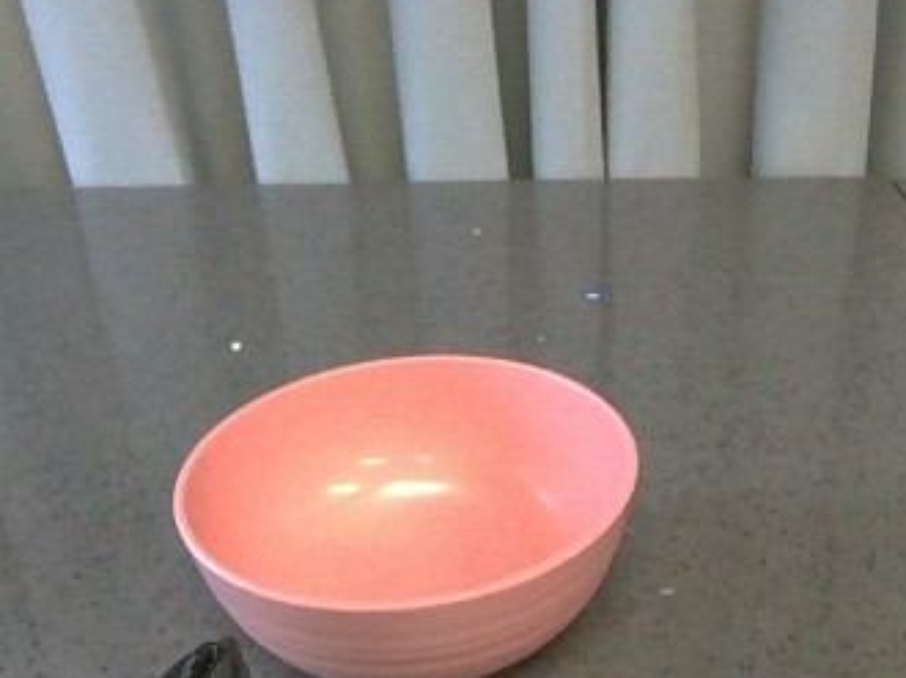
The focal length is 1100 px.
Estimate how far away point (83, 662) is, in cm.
33.3
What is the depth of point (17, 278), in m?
0.593
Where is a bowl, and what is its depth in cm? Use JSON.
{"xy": [399, 520], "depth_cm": 38.7}
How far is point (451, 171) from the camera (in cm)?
73.0
